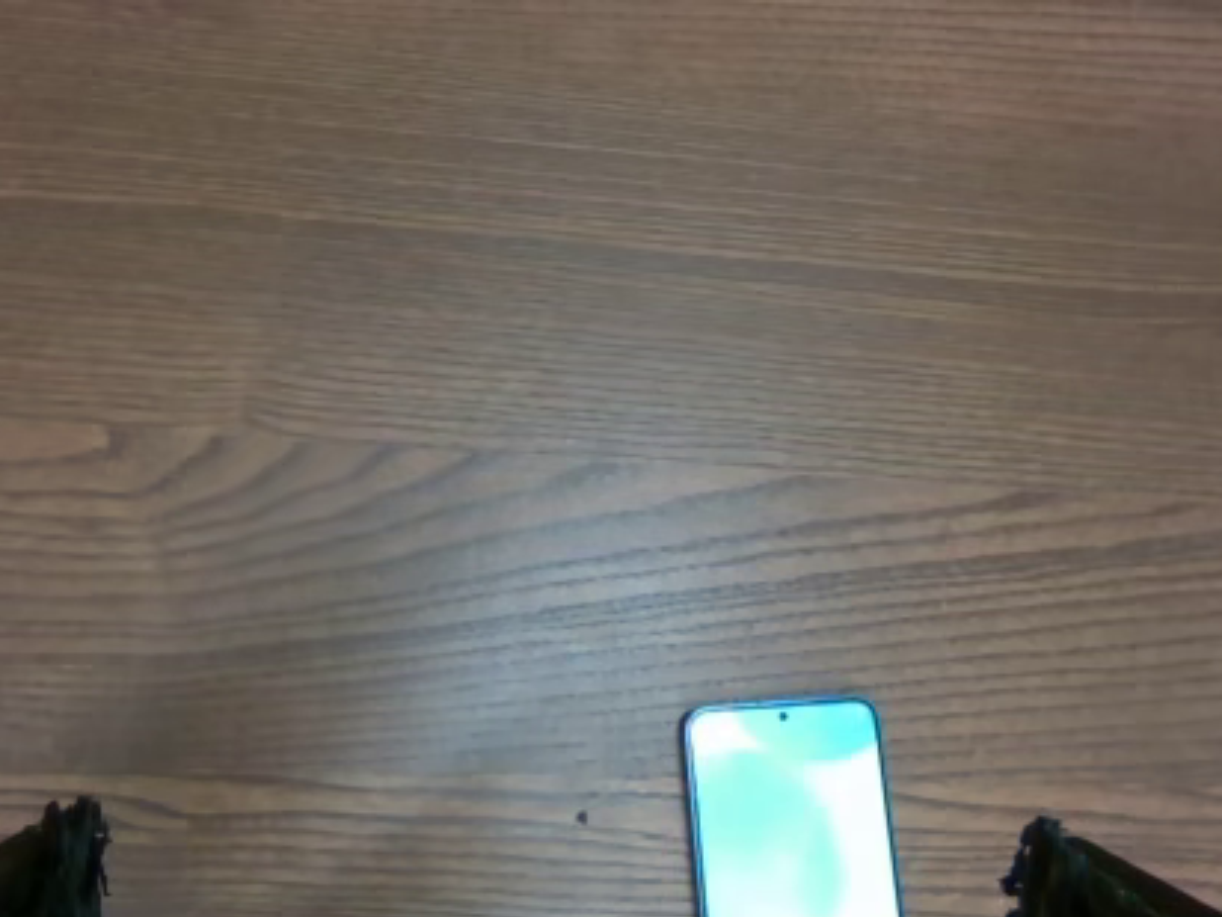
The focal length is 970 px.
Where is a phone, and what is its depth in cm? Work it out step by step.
Location: (793, 850)
Edge pixels: (697, 897), (898, 878)
Size in the image = sqrt((898 - 697)^2 + (897 - 878)^2) = 202 px
Actual size ≈ 7.5 cm
Depth = focal length * actual size / size in the image = 970 * 7.5 / 202 = 36.0 cm
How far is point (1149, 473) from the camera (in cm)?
41.2
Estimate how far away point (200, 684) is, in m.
0.334
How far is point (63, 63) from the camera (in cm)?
37.3
